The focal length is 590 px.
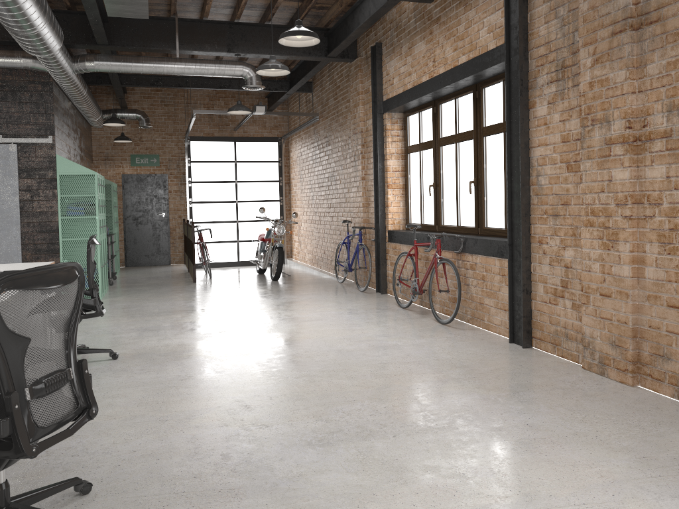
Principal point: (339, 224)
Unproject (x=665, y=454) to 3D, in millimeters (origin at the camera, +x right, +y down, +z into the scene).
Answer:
(1629, 1148, 2936)

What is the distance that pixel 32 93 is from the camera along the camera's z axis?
8.14m

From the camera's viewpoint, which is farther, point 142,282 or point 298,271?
point 298,271

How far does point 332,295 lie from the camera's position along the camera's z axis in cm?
834

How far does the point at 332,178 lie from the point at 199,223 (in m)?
4.40

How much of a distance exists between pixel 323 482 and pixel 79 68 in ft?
22.9

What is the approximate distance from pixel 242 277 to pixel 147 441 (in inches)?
317

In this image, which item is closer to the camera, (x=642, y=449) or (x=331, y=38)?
(x=642, y=449)

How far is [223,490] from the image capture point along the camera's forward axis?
2.67 metres

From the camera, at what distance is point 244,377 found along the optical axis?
14.6 ft

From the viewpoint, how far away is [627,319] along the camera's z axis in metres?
4.00

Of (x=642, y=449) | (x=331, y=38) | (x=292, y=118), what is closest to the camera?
(x=642, y=449)

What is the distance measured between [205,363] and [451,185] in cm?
363

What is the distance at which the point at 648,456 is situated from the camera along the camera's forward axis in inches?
115

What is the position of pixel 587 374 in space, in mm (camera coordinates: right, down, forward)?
(1819, 1098, 4314)

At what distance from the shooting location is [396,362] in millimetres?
4763

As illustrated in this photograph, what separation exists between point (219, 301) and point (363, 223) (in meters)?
2.53

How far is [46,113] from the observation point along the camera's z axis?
8.20m

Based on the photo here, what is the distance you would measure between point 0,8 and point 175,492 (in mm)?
4346

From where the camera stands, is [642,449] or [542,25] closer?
[642,449]

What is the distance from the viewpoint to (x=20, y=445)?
2.04 meters

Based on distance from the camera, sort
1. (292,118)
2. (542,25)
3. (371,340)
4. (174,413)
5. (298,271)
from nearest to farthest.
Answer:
(174,413)
(542,25)
(371,340)
(298,271)
(292,118)

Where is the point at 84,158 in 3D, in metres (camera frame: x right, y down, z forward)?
(-5.00, -1.30, 11.53)
